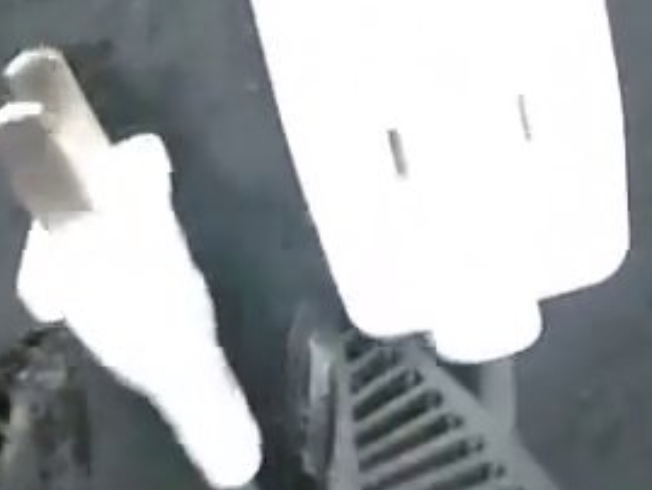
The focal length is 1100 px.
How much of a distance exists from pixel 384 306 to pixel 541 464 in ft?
0.13

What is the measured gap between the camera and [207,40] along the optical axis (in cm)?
11.9

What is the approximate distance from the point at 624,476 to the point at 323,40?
0.07 m

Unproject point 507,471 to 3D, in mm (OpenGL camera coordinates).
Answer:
(16, -20, -103)

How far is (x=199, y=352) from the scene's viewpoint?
4.62 inches

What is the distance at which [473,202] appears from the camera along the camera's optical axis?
11.5cm

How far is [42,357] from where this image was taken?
0.384 ft

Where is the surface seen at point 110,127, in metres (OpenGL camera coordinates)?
(-0.024, 0.013, -0.121)

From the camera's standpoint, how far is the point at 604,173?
115 mm

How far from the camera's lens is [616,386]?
0.467 feet

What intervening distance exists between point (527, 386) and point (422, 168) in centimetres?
4.0

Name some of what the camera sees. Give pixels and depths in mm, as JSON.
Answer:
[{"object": "outlet block", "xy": [435, 42], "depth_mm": 108}, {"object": "two-prong plug", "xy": [119, 270], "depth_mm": 111}]

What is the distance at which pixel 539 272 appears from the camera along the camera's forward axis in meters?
0.12

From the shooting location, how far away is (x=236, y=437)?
0.393 ft

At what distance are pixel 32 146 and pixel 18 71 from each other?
11 mm
